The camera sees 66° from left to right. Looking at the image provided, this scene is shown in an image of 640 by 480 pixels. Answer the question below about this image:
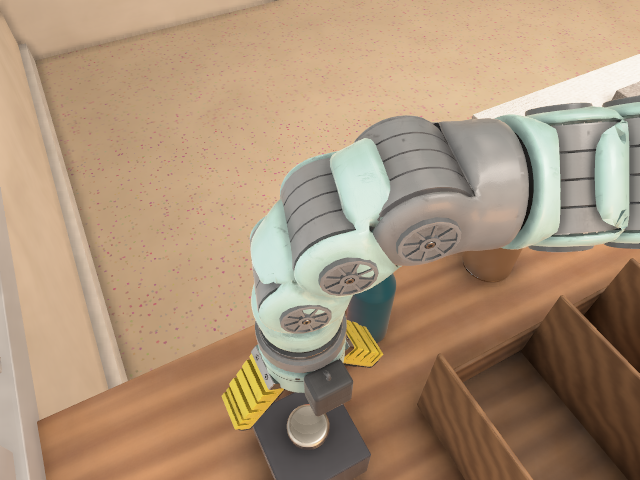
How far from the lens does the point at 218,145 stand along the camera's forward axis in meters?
2.01

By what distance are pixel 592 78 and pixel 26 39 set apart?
2382 millimetres

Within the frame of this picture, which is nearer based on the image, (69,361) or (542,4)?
(69,361)

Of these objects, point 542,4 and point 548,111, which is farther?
point 542,4

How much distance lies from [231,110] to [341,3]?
3.529 feet

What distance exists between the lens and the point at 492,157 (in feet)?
0.82

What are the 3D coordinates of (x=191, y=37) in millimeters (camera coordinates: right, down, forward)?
(-655, -1031, 2523)

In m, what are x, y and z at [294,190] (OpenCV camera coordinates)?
(-0.015, -0.028, 0.284)

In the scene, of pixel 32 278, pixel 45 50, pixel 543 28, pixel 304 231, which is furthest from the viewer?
pixel 543 28

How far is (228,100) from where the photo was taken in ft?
7.20

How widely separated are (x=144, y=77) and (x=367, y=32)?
113.3 cm

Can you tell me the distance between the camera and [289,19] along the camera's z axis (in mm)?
2633

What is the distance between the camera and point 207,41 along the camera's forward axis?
2.50 m

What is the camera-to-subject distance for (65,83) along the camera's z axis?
2.28 meters

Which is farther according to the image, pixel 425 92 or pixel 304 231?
pixel 425 92

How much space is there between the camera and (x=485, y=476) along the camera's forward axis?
464mm

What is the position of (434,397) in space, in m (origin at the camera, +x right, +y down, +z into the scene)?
(0.117, 0.161, 0.505)

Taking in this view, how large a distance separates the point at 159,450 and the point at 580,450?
45.0 centimetres

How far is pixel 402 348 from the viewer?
605mm

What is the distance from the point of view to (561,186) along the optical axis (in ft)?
0.88

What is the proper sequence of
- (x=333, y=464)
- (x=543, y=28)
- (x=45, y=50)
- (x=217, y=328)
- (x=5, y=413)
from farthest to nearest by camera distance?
(x=543, y=28)
(x=45, y=50)
(x=217, y=328)
(x=5, y=413)
(x=333, y=464)

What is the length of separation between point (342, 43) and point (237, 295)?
5.010ft

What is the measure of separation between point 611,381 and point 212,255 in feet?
4.44
